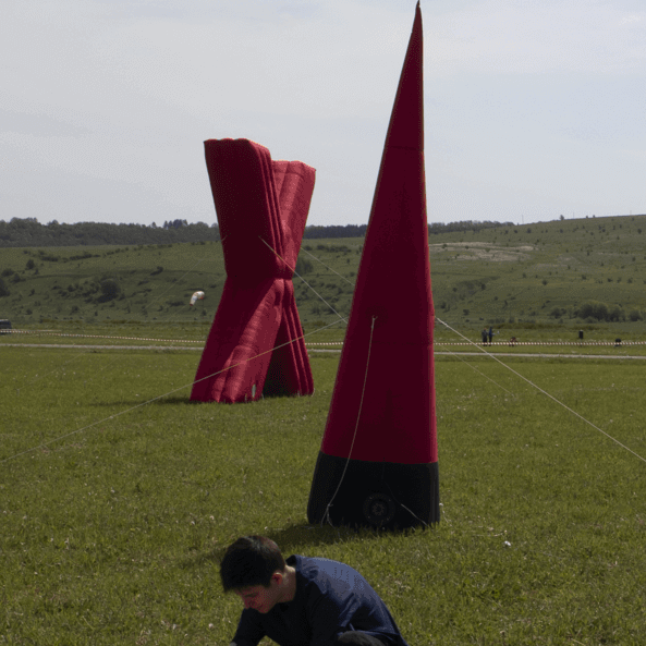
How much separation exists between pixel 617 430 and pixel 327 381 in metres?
10.6

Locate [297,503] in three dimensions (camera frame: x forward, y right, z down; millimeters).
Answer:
(13225, -268, 1911)

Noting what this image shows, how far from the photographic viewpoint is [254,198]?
80.4 ft

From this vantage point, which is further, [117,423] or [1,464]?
[117,423]

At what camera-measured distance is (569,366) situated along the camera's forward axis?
37.4m

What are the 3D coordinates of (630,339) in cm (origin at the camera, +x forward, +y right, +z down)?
(5825, 1438, 74)

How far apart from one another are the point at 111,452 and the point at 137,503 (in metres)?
4.05

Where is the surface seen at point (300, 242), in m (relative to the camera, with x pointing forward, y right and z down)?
(25.93, -0.48, -1.70)

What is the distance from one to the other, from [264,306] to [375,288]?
41.0 ft

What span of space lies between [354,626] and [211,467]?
31.4 ft

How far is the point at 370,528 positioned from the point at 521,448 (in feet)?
19.9

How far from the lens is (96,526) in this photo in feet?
39.0

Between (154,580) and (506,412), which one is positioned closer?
(154,580)

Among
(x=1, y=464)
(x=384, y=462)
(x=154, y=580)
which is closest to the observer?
(x=154, y=580)

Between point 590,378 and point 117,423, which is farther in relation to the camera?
point 590,378

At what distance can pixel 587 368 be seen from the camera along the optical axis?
36.2 m

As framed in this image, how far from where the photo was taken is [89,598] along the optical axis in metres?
9.23

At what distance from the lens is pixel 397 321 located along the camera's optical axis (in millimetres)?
12221

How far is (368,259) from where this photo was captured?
12.4 m

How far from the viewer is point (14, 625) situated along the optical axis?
28.1 feet

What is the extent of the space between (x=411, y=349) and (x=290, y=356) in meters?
13.6

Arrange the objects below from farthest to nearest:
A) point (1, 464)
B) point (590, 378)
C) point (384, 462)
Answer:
point (590, 378), point (1, 464), point (384, 462)

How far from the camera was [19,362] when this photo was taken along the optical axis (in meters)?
39.0
